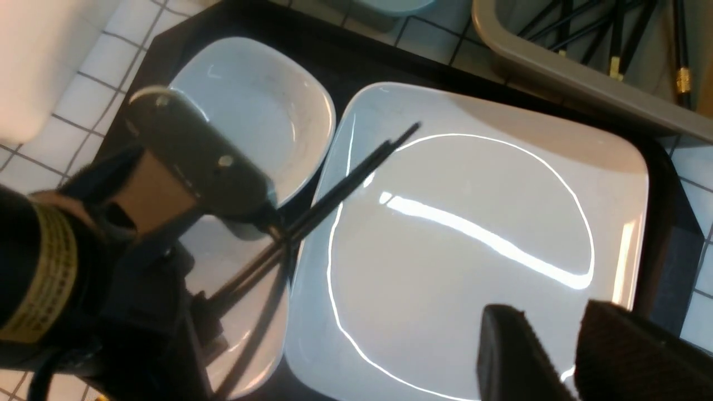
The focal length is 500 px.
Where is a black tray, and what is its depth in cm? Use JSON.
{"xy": [347, 60], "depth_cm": 41.1}
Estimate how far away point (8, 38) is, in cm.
32.4
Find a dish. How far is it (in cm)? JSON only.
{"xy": [260, 99], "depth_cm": 39.9}
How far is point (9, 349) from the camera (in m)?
0.169
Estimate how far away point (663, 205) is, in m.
0.375
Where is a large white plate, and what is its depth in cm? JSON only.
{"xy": [493, 218], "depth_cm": 38.6}
